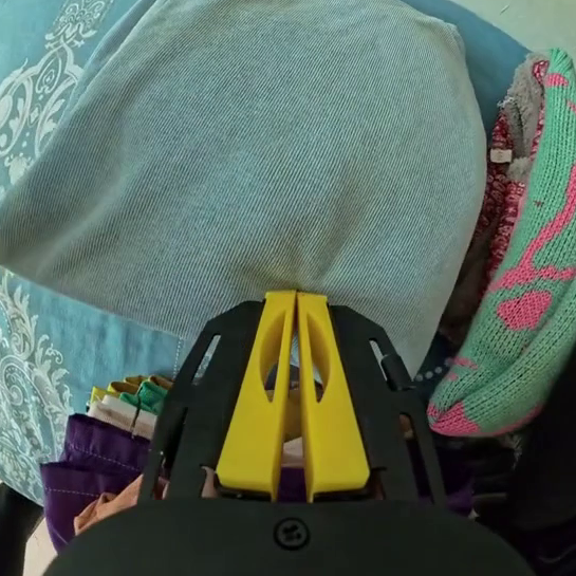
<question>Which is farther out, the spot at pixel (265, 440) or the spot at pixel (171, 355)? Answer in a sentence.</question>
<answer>Out of the spot at pixel (265, 440) and the spot at pixel (171, 355), the one further from the camera is the spot at pixel (171, 355).</answer>
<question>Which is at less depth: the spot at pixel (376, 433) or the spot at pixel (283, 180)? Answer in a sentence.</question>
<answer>Between the spot at pixel (376, 433) and the spot at pixel (283, 180), the one closer to the camera is the spot at pixel (376, 433).</answer>
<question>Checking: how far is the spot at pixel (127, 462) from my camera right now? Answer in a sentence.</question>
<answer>Measured from the camera, the spot at pixel (127, 462) is 18.6 centimetres away.</answer>
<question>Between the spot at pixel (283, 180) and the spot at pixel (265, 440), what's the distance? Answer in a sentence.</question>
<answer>The vector from the spot at pixel (283, 180) to the spot at pixel (265, 440) has a length of 9.3 centimetres.</answer>
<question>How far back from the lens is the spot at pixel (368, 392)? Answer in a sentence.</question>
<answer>The distance between the lens and the spot at pixel (368, 392) is 7.7 centimetres.</answer>
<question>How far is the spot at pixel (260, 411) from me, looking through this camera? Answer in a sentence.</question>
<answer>The distance between the lens and the spot at pixel (260, 411) is 7.2 centimetres.</answer>
